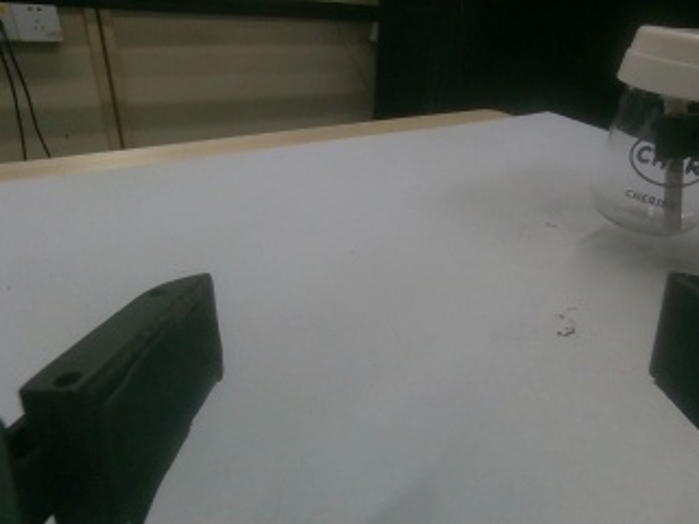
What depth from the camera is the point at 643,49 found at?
0.247 meters

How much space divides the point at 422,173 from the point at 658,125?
198 mm

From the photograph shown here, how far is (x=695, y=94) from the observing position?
0.754ft

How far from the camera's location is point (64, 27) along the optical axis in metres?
1.218

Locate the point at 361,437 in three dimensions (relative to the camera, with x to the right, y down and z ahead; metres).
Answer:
(0.005, 0.066, 0.178)

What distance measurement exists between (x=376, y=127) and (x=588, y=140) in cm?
25.7

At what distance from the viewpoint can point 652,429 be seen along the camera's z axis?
0.187 metres

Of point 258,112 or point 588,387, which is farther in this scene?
point 258,112

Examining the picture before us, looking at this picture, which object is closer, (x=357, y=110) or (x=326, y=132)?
(x=326, y=132)

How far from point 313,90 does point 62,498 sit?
1762 mm

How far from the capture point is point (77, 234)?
11.27 inches

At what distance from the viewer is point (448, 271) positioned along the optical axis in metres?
0.280

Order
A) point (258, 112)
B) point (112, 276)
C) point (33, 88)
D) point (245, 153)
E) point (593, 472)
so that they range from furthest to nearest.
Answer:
point (258, 112) → point (33, 88) → point (245, 153) → point (112, 276) → point (593, 472)

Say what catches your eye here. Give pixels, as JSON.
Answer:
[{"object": "clear glass jar", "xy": [667, 182]}]

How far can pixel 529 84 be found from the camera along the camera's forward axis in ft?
3.397

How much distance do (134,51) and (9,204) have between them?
3.969 ft

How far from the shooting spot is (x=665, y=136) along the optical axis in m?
0.240

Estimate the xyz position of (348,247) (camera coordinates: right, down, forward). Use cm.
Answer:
(0.0, -0.9, 29.5)
